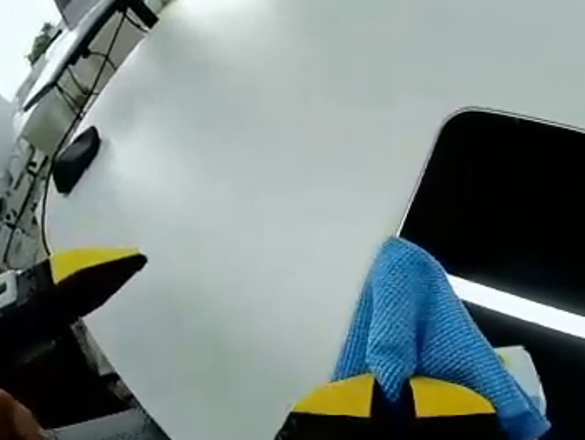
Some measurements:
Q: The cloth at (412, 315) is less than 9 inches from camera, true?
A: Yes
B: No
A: A
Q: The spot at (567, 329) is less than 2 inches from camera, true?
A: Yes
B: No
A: B
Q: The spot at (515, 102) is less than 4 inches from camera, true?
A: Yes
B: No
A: B
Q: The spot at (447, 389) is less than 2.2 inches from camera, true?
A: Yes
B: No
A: B
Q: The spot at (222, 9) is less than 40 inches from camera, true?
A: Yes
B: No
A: A
